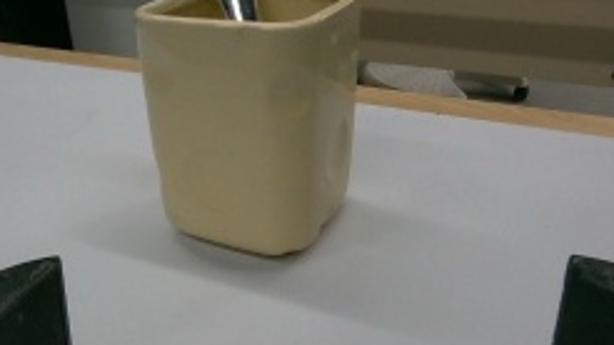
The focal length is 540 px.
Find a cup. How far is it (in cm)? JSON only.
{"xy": [250, 116], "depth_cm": 21.3}
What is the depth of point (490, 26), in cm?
128.8
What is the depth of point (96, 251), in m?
0.27
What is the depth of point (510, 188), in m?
0.31
